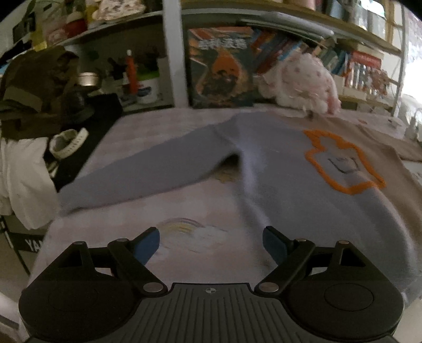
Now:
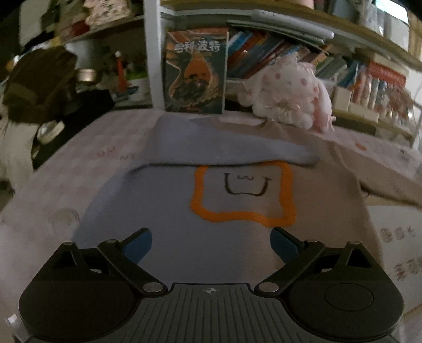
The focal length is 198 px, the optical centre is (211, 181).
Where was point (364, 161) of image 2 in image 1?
[372, 132]
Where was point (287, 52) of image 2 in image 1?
[291, 47]
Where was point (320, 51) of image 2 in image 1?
[316, 45]
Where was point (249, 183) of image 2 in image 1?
[325, 157]
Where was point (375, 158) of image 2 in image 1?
[376, 129]
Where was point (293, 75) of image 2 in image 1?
[310, 68]
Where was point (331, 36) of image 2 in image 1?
[331, 34]
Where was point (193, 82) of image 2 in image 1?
[222, 78]
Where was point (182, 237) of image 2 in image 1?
[320, 204]
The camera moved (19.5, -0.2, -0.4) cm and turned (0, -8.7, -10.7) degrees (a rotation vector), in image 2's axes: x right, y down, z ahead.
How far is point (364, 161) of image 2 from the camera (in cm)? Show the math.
In image 1: (372, 132)
Lens distortion: too large to triangulate
Depth ≈ 33.2 cm
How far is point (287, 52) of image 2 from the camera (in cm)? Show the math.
In image 1: (291, 47)
Lens distortion: too large to triangulate
Depth ≈ 45.3 cm
